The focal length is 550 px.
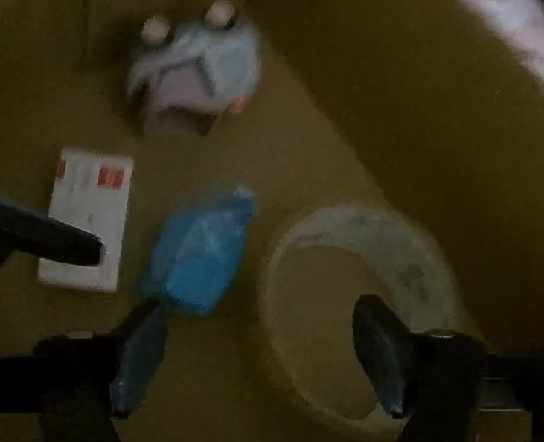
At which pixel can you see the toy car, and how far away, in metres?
(196, 75), 0.224 metres

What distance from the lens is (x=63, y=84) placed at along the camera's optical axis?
24.2 cm

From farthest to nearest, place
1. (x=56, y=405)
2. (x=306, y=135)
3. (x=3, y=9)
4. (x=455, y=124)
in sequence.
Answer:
(x=306, y=135) → (x=455, y=124) → (x=3, y=9) → (x=56, y=405)

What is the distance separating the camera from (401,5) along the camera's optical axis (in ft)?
0.655

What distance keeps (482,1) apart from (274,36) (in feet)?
0.596

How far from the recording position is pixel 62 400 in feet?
0.251

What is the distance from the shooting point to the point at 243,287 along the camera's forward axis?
0.235 m

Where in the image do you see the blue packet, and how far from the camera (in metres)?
(200, 254), 0.204 metres

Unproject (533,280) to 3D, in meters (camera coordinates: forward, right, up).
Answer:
(0.209, 0.106, -0.026)

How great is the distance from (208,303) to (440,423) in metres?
0.139

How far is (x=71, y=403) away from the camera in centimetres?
7.6

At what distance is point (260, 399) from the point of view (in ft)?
0.724

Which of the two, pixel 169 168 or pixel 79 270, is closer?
pixel 79 270

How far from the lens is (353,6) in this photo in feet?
0.726

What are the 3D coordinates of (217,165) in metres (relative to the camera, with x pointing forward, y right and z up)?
(0.252, -0.025, 0.025)

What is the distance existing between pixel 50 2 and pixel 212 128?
0.096 metres

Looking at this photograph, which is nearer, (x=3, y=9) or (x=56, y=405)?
(x=56, y=405)

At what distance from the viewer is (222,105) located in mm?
226

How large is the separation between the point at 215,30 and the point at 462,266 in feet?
0.497
